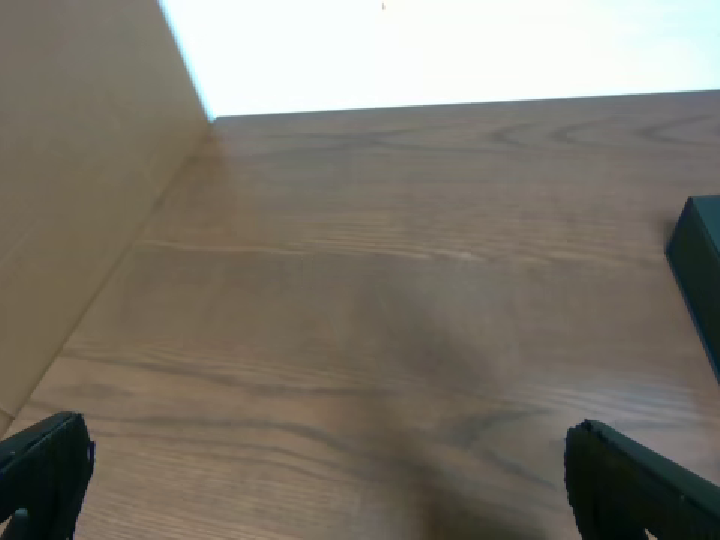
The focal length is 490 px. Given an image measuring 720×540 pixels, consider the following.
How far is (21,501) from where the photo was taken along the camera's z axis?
73mm

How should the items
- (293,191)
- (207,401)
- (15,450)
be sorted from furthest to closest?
1. (293,191)
2. (207,401)
3. (15,450)

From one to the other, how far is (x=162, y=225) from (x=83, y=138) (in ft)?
0.552

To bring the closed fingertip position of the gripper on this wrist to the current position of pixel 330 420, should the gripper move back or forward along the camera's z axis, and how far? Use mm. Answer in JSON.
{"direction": "forward", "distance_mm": 387}

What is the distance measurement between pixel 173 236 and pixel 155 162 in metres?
0.142

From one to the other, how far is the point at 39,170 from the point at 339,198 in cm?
38.7

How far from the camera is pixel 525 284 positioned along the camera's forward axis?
555 mm

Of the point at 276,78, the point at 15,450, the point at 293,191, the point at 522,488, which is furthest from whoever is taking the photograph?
the point at 276,78

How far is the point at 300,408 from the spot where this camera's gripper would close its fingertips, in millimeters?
420

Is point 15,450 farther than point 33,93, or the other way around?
point 33,93

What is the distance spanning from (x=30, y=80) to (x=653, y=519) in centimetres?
69.0

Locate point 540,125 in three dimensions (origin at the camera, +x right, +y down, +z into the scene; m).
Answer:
(0.268, -0.216, 0.740)

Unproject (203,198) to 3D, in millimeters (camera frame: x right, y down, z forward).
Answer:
(-252, -115, 769)

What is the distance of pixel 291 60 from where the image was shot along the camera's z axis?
2.656 feet

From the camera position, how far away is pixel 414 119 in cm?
81.1

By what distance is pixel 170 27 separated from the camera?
2.599 ft

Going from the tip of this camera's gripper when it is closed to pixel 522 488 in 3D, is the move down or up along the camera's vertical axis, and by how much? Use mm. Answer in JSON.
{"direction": "down", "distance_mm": 150}

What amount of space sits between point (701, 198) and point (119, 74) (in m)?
0.737

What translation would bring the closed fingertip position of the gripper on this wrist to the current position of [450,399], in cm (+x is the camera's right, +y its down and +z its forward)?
(9.4, 9.2, 38.3)

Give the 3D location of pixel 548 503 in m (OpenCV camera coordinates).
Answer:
(0.153, 0.191, 0.405)

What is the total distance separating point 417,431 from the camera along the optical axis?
462mm

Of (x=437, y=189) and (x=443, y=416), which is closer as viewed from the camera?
(x=443, y=416)

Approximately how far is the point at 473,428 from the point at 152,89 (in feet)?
2.238

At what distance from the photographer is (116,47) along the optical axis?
2.211 ft

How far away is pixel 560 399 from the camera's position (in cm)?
46.1

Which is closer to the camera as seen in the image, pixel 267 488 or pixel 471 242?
pixel 267 488

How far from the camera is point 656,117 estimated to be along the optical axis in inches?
27.64
